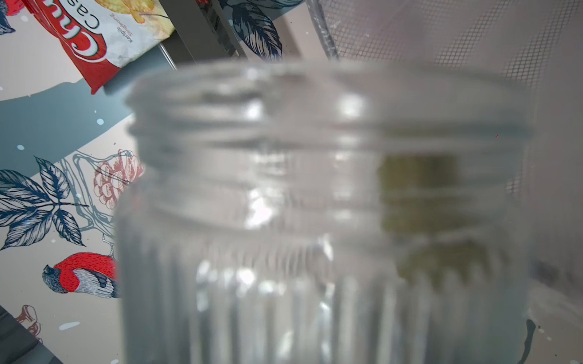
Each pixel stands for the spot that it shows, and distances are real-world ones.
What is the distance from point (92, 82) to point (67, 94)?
0.076 m

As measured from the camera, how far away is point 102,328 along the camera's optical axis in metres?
0.551

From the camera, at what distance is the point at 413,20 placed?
17.5cm

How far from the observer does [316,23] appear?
177mm

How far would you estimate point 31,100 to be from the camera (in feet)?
1.384

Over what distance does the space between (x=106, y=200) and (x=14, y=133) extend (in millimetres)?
169

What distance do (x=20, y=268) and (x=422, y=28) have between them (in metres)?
0.735

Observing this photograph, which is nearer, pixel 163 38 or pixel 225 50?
pixel 225 50

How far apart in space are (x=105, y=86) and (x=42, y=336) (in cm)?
48.8

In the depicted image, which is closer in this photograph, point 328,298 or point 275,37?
point 328,298

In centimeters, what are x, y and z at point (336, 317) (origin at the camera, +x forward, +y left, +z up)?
(15.7, -2.8, -7.8)

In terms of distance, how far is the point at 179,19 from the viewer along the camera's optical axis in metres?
0.263

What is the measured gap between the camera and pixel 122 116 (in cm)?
44.8

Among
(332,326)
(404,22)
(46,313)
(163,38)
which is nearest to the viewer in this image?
(332,326)

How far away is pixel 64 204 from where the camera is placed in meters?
0.478

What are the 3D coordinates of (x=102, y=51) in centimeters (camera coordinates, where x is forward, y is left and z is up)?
(35.3, 26.8, 17.6)

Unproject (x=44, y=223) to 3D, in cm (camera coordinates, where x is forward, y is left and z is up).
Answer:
(48.2, 45.3, -6.9)

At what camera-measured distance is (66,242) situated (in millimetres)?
497

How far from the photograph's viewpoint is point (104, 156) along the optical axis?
1.520 feet

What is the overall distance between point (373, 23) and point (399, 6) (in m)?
0.021

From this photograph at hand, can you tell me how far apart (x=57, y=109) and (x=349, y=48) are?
19.96 inches

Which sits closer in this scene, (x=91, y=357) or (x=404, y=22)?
(x=404, y=22)

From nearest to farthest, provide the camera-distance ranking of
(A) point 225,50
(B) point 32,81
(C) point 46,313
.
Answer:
(A) point 225,50
(B) point 32,81
(C) point 46,313
